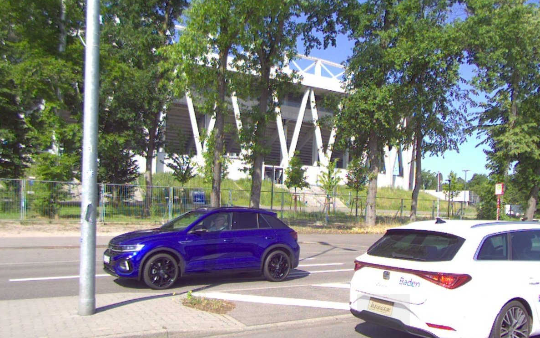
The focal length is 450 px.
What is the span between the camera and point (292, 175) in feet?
133

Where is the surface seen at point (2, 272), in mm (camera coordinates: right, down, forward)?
(-5743, 2133, 9369)

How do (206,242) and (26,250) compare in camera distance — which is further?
(26,250)

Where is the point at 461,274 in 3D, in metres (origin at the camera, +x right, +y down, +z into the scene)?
(1.88, 1.00, 4.35)

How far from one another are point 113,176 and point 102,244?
2137 cm

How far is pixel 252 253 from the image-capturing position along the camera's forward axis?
30.3ft

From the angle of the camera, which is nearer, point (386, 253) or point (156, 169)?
point (386, 253)

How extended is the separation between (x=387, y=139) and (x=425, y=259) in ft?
74.2

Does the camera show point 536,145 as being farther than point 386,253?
Yes

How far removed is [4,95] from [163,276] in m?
28.3

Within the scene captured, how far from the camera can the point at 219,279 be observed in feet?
30.1

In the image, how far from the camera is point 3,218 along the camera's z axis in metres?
21.0

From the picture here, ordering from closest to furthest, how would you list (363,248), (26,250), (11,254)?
1. (363,248)
2. (11,254)
3. (26,250)

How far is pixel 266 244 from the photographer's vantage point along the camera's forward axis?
31.2ft

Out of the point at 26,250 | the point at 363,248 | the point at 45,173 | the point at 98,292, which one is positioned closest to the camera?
the point at 363,248

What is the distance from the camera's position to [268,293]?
776cm

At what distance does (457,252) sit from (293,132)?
75628mm

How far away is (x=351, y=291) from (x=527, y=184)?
120 ft

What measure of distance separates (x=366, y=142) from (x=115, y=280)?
21595mm

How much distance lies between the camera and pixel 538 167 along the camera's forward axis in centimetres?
3532

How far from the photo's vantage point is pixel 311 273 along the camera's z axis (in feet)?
14.6

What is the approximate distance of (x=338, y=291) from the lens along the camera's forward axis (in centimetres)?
410

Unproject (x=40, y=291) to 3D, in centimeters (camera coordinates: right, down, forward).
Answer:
(-394, 202, 747)
